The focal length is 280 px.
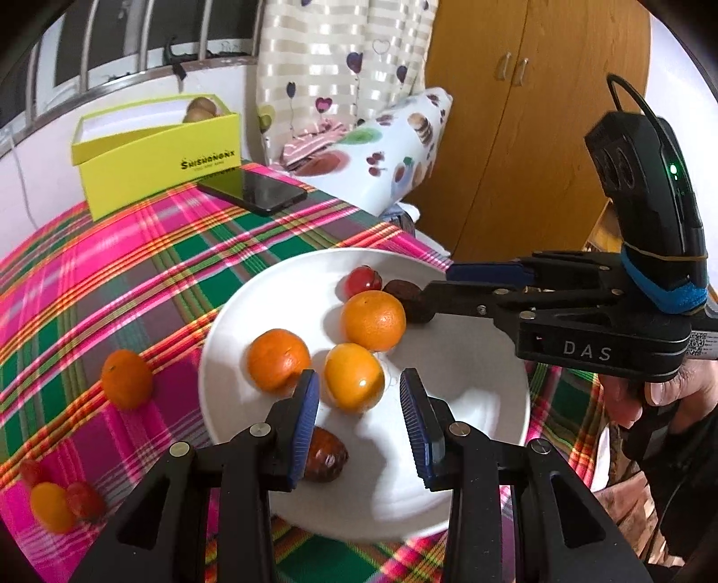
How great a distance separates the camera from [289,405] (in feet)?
0.303

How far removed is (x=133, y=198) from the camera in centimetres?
28.6

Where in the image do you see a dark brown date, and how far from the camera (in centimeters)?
[326, 454], 11.1 centimeters

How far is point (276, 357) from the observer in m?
0.132

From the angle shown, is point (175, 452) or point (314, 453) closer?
point (175, 452)

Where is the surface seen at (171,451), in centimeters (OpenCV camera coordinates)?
(-5.7, 4.5, 6.1)

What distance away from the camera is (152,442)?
0.111 meters

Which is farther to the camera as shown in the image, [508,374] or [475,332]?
[475,332]

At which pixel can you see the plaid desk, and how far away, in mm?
(157, 269), 204 mm

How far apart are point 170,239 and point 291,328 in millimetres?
183

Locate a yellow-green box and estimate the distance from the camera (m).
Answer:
(157, 157), 0.278 m

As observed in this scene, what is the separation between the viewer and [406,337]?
187 mm

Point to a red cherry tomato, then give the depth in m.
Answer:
(362,279), 0.193 m

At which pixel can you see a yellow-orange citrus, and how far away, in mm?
(355, 378), 131 mm

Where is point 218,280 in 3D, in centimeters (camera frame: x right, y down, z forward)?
(-11.5, -2.0, 20.6)

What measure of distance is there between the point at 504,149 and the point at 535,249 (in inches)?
13.19

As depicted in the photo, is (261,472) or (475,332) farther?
(475,332)

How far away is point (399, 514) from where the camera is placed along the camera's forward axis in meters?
0.102

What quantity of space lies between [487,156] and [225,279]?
0.845m

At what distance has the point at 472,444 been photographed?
0.069 metres

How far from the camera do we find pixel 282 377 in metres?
0.131

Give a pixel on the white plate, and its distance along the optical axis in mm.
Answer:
[471,381], 169 mm

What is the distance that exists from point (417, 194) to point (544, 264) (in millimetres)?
897
